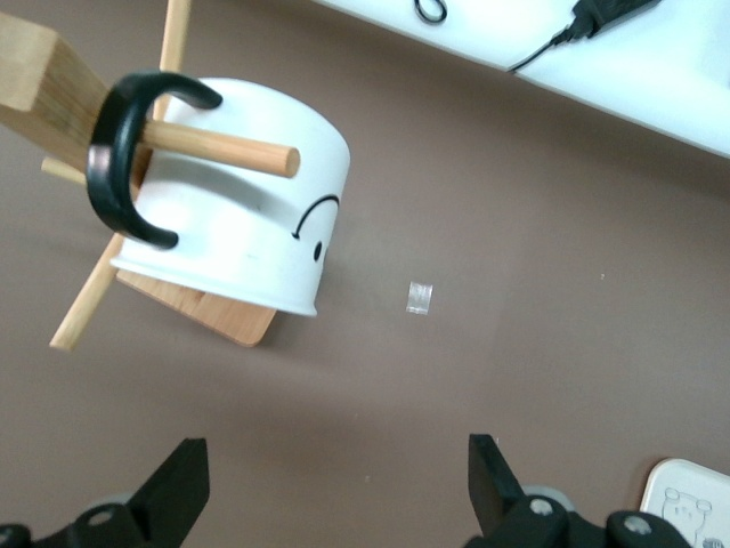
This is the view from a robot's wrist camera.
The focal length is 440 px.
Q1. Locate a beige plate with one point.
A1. Beige plate not found

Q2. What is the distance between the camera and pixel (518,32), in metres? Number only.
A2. 0.528

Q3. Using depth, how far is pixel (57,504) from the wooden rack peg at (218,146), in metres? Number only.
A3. 0.449

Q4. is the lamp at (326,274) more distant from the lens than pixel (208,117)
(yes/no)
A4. Not found

